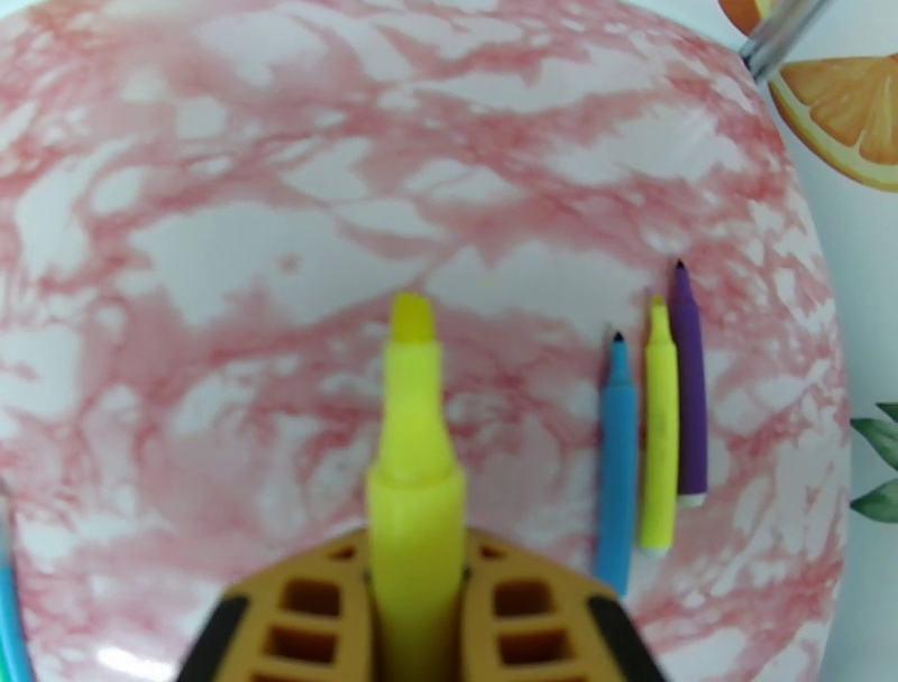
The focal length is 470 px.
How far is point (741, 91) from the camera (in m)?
0.294
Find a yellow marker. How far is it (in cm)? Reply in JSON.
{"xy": [415, 479], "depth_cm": 6.0}
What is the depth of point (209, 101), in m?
0.205
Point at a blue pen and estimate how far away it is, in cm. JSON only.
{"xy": [619, 396], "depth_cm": 18.3}
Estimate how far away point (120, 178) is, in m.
0.186
